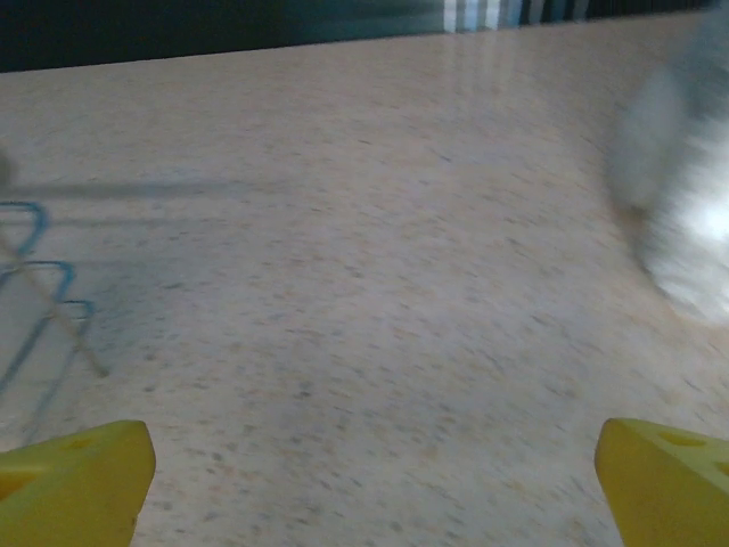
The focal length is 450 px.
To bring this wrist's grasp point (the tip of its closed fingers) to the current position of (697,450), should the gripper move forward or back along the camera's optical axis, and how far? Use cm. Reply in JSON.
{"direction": "back", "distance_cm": 2.0}

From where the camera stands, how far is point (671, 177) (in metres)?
0.191

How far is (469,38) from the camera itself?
38.9 cm

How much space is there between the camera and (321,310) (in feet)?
0.733

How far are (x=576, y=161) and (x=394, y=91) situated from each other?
149mm

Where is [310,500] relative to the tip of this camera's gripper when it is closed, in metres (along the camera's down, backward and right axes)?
(0.050, -0.076, -0.023)

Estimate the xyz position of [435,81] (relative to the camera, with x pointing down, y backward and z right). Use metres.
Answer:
(-0.155, -0.349, 0.055)

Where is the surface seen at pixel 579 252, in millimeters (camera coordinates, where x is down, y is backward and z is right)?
(-13, -228, 110)

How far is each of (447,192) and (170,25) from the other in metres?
0.326

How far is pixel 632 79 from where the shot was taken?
0.321 meters

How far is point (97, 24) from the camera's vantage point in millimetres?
413

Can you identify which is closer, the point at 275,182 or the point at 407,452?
the point at 407,452

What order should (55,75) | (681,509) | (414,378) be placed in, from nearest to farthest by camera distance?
1. (681,509)
2. (414,378)
3. (55,75)

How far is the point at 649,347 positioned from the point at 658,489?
0.139m

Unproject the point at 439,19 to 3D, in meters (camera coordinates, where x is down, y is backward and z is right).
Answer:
(-0.229, -0.392, 0.065)

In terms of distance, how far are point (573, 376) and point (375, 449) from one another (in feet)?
0.291

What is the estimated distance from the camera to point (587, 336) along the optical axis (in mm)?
198

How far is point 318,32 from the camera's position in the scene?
1.333 feet

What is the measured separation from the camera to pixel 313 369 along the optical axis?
0.667 feet

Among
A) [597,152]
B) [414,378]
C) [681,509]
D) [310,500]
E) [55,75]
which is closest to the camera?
[681,509]

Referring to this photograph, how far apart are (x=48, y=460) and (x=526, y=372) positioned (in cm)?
17.0

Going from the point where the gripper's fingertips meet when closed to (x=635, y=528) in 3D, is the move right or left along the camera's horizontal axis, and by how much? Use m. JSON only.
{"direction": "right", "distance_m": 0.048}

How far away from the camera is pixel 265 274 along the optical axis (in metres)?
0.243

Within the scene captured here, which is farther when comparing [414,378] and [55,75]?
[55,75]

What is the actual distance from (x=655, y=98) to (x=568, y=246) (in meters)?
0.083

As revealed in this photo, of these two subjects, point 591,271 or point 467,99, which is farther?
point 467,99

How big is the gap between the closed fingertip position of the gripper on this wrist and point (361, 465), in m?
0.090
